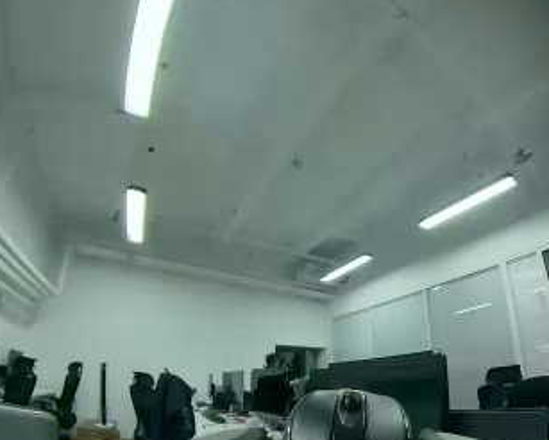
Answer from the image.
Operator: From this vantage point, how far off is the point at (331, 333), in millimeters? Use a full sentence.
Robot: Relative to the camera, the point at (331, 333) sits at a depth of 6030 mm.
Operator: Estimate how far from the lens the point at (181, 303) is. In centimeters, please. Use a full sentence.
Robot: The camera sees the point at (181, 303) at a depth of 536.7 cm.
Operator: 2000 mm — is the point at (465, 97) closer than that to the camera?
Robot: No.
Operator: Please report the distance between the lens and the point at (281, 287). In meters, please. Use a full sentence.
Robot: The camera is separated from the point at (281, 287) by 6.059 m.
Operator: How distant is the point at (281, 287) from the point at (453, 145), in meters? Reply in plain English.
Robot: Straight-line distance, the point at (453, 145) to the point at (281, 287): 4.435 m.
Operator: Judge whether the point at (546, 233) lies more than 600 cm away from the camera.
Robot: No.
